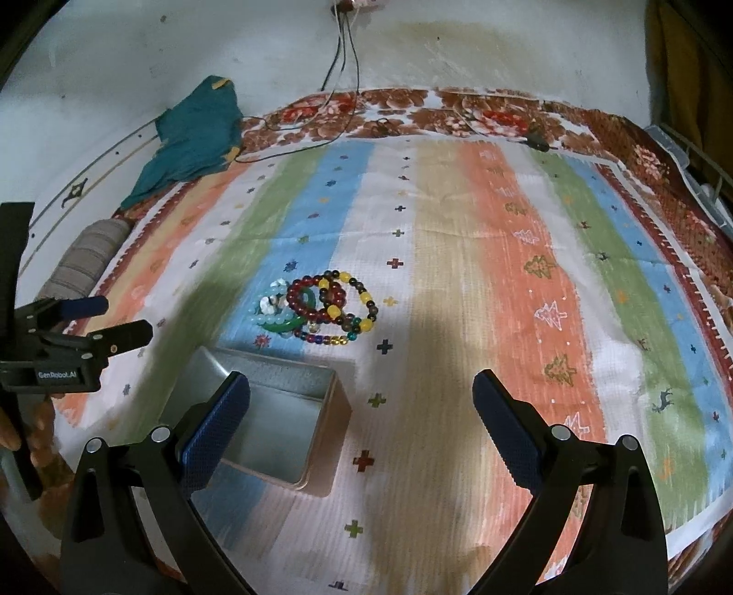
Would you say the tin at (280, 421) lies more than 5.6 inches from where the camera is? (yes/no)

Yes

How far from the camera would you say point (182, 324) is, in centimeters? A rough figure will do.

About 33 centimeters

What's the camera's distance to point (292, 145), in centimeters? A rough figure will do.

About 71 centimeters

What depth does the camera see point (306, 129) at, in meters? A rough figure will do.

About 0.76 meters

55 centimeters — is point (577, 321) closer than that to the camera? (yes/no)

Yes

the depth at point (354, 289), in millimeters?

About 330 millimeters

